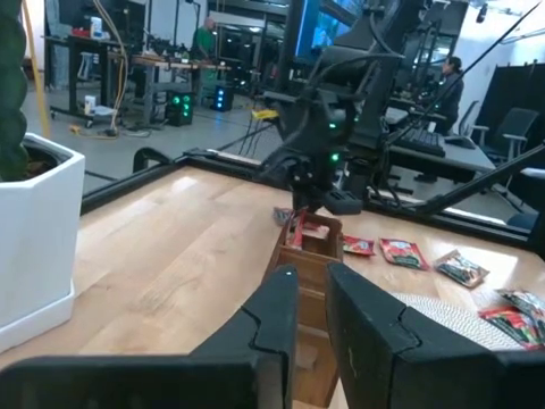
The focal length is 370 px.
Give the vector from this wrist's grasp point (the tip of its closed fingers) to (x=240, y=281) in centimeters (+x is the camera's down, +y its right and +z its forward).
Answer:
(6.8, -4.8, 31.5)

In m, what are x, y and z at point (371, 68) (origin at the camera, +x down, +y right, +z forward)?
(-0.176, 0.128, 0.476)

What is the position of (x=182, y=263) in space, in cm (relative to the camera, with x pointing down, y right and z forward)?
(7.0, -10.8, 43.8)

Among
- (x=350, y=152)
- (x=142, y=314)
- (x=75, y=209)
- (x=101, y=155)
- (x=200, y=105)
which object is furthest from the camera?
(x=200, y=105)

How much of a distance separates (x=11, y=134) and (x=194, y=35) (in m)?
4.321

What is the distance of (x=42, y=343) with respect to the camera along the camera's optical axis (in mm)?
292

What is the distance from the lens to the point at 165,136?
3.633 metres

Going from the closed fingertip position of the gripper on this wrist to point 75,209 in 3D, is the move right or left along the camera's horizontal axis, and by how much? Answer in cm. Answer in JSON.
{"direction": "left", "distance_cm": 17.3}

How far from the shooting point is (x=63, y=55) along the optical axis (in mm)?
3821

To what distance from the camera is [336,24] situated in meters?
1.287

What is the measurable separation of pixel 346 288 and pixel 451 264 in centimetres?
54.8

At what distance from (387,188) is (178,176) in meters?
0.429

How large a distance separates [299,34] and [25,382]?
1.221 meters

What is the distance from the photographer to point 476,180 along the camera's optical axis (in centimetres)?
68.9

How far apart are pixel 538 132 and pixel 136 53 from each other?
4226 mm

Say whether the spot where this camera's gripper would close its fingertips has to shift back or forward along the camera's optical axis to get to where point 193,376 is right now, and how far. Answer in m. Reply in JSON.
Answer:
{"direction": "back", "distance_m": 0.074}

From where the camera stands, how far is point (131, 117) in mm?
4094

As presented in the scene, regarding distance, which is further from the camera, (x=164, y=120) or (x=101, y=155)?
(x=164, y=120)

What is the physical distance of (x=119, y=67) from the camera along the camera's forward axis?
12.482 feet

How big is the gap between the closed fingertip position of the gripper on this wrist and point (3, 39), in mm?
271

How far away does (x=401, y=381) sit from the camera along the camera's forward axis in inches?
2.24

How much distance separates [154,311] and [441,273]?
0.404 meters

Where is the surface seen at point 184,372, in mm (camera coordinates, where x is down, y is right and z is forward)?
(16, -9, 36)

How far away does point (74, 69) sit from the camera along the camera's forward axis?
3.636 metres

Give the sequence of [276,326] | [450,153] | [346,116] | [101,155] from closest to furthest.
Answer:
[276,326], [346,116], [450,153], [101,155]

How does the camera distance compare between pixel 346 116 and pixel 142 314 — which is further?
pixel 346 116

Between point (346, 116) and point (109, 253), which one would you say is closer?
point (109, 253)
